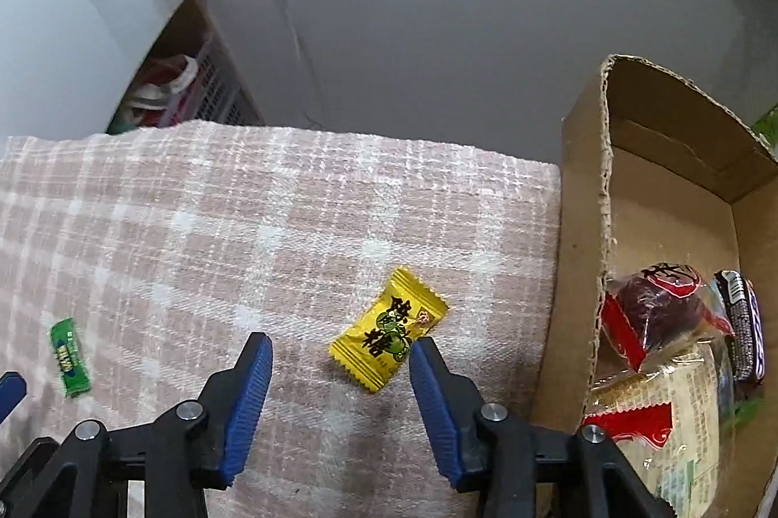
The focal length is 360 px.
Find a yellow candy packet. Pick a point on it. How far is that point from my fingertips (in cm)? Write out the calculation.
Where the fingertips would meet: at (340, 351), depth ≈ 12.9 cm
Yellow candy packet: at (371, 348), depth ≈ 13.4 cm
Forward = object depth - fingertip depth = 13.4 - 12.9 = 0.5 cm
Right of the fingertips ≈ 1.2 cm
Down from the fingertips ≈ 0.0 cm
Distance = sqrt(forward^2 + right^2 + down^2) = sqrt(0.5^2 + 1.2^2 + 0.0^2) = 1.3 cm
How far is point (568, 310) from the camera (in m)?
0.110
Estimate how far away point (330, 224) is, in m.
0.156
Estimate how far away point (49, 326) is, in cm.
16.3
